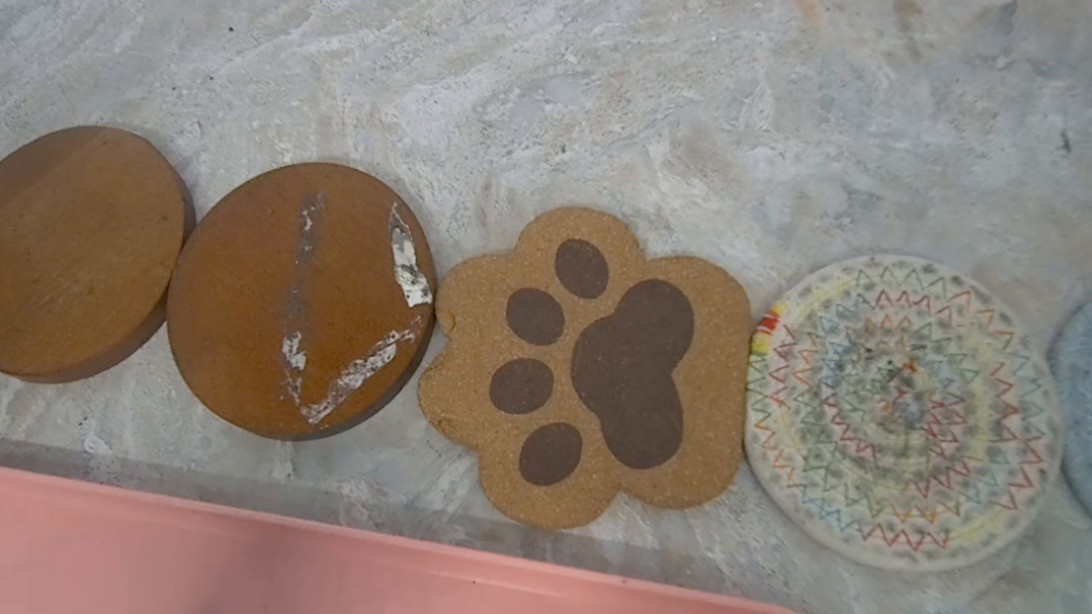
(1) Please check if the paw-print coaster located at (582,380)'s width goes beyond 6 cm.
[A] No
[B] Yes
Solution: [B] Yes
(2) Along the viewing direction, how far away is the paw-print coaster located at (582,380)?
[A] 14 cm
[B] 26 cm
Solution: [B] 26 cm
